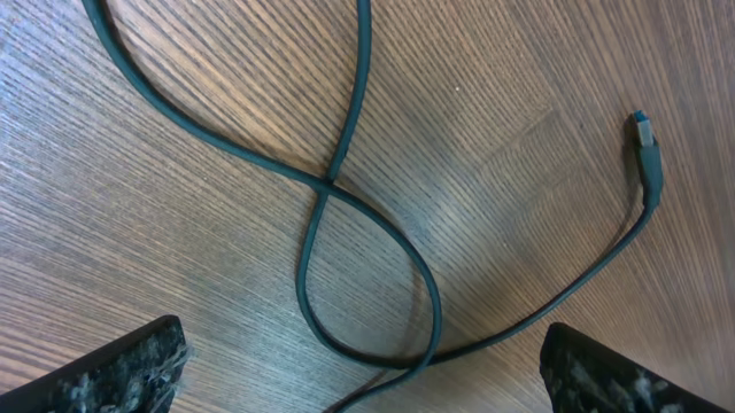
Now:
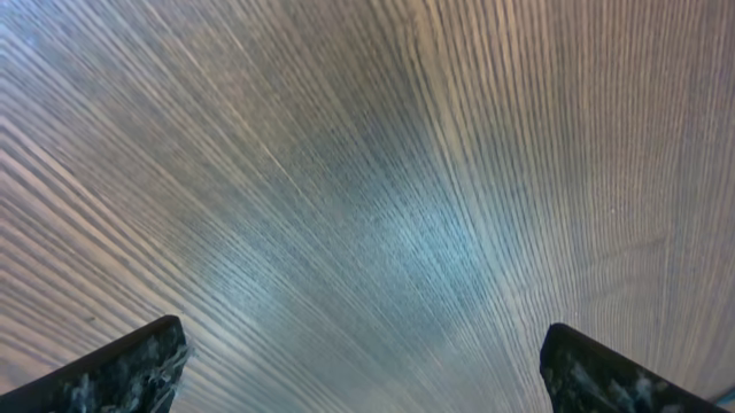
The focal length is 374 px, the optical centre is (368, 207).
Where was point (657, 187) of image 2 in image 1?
[497, 39]
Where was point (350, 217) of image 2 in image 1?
[99, 184]
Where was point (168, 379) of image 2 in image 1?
on the gripper
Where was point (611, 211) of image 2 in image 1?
[456, 89]
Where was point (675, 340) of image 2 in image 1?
[663, 248]
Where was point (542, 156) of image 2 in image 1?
[301, 33]
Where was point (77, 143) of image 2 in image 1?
out of view
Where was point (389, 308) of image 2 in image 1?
[242, 295]
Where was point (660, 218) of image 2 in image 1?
[532, 83]
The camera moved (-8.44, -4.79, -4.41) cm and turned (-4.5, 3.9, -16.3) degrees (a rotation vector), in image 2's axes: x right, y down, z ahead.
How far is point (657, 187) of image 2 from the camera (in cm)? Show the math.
In image 1: (497, 39)
Lens distortion: small
Without the rotation = (497, 39) rotated by (4.5, -3.9, 16.3) degrees = (519, 48)
Parallax in y = 48 - 187 = -139 px
Pixels from centre = 48 - 207 = -159 px
Depth = (focal length · move down - pixels from centre · move ahead) / parallax = (374 · (-4.79) - (-159) · (-4.41)) / (-139) = (-1791.46 - 701.19) / (-139) = -2492.65 / (-139) = 17.9 cm
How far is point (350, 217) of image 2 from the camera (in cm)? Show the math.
In image 1: (99, 184)
Lens distortion: small
Without the rotation = (99, 184) rotated by (4.5, -3.9, 16.3) degrees = (77, 69)
Parallax in x = 77 - 350 = -273 px
Pixels from centre = 77 - 368 = -291 px
Depth = (focal length · move right - pixels from centre · move ahead) / parallax = (374 · (-8.44) - (-291) · (-4.41)) / (-273) = (-3156.56 - 1283.31) / (-273) = -4439.87 / (-273) = 16.3 cm
